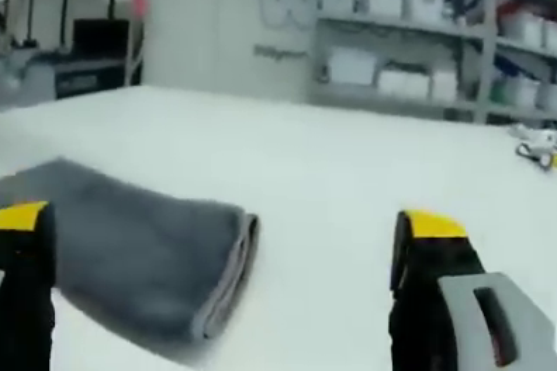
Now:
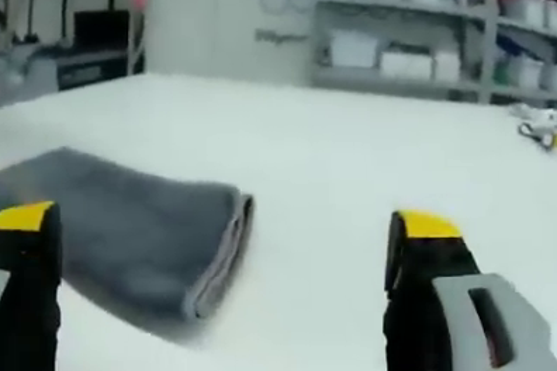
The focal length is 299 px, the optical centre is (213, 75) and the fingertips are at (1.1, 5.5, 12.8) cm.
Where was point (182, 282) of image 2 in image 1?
[190, 305]
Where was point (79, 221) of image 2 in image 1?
[78, 237]
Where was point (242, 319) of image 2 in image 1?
[249, 340]
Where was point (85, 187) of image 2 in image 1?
[84, 201]
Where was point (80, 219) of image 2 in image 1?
[80, 235]
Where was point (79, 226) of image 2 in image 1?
[78, 242]
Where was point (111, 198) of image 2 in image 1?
[112, 214]
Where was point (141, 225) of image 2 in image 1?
[143, 243]
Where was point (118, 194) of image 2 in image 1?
[119, 210]
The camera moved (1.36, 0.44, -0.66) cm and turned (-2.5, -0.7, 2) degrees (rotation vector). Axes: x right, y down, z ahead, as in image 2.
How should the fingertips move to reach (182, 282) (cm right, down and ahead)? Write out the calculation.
Same point in image 1: (190, 305)
Lens distortion: too large to triangulate
Estimated depth ≈ 18.8 cm
Right of the camera ≈ -2.4 cm
Down from the camera ≈ 15.8 cm
Offset = (right, down, depth) - fingertips = (-2.4, 15.8, 18.8) - (1.1, 5.5, 12.8) = (-3.5, 10.3, 6.0) cm
Between the fingers? no
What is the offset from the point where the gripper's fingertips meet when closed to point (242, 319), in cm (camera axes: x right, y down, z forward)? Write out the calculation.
Same point in image 1: (249, 340)
Lens distortion: too large to triangulate
Estimated depth ≈ 17.6 cm
Right of the camera ≈ 2.3 cm
Down from the camera ≈ 19.2 cm
Offset = (right, down, depth) - fingertips = (2.3, 19.2, 17.6) - (1.1, 5.5, 12.8) = (1.2, 13.7, 4.8) cm
Between the fingers? no
